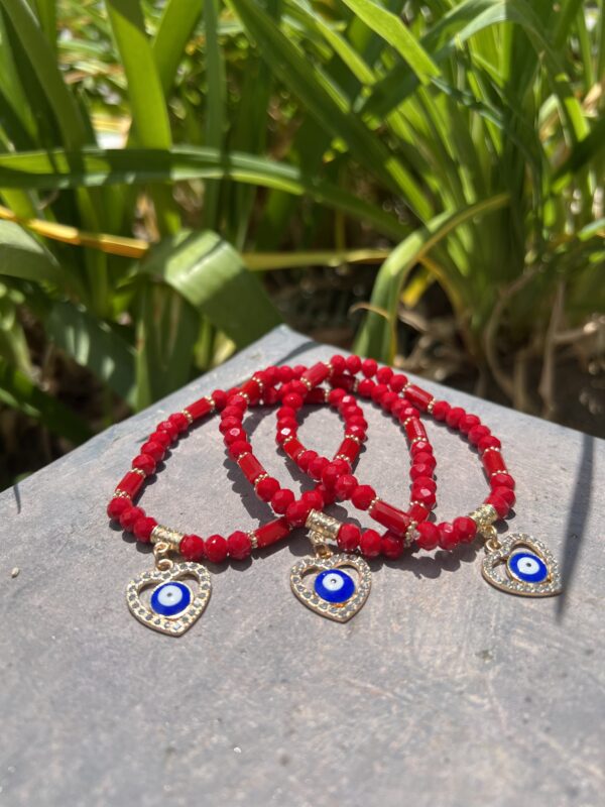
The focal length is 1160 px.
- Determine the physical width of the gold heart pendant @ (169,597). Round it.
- 2 centimeters
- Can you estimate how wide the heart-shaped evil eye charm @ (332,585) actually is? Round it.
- 2 centimeters
